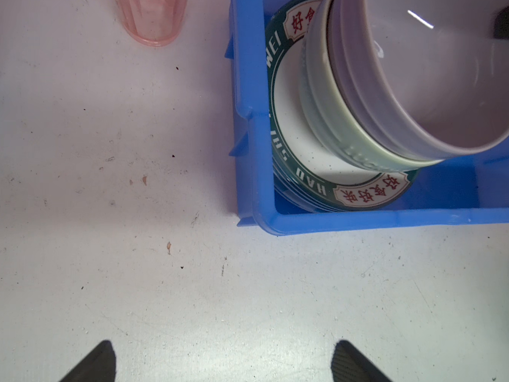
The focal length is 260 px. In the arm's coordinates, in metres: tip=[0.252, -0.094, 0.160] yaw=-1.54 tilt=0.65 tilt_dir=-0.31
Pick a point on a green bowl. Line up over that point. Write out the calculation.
Green bowl: pixel (331, 138)
Going straight down, the gripper lands at: (181, 293)
Gap right in the picture ≈ 0.108 m
Gap up in the picture ≈ 0.121 m
Picture right, in the arm's axes = (cos(yaw), sin(yaw)) = (cos(-1.54), sin(-1.54)) = (0.031, -1.000)
Picture up, in the arm's axes = (-sin(yaw), cos(yaw)) = (1.000, 0.031)
Move = gap right × picture right + gap up × picture up = 0.108 × (0.031, -1.000) + 0.121 × (1.000, 0.031) = (0.124, -0.104) m
New position = tip + move = (0.252, -0.094) + (0.124, -0.104) = (0.376, -0.198) m
Distance to move = √(0.124² + (-0.104)²) = 0.162 m
Already lined up (within 0.02 m)? 0.162 ≥ 0.02, so no
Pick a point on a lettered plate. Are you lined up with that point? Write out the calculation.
Lettered plate: pixel (366, 193)
Going straight down, the gripper lands at: (181, 293)
Gap right in the picture ≈ 0.170 m
Gap up in the picture ≈ 0.088 m
Picture right, in the arm's axes = (cos(yaw), sin(yaw)) = (cos(-1.54), sin(-1.54)) = (0.031, -1.000)
Picture up, in the arm's axes = (-sin(yaw), cos(yaw)) = (1.000, 0.031)
Move = gap right × picture right + gap up × picture up = 0.170 × (0.031, -1.000) + 0.088 × (1.000, 0.031) = (0.093, -0.167) m
New position = tip + move = (0.252, -0.094) + (0.093, -0.167) = (0.345, -0.261) m
Distance to move = √(0.093² + (-0.167)²) = 0.191 m
Lined up (within 0.02 m)? 0.191 ≥ 0.02, so no
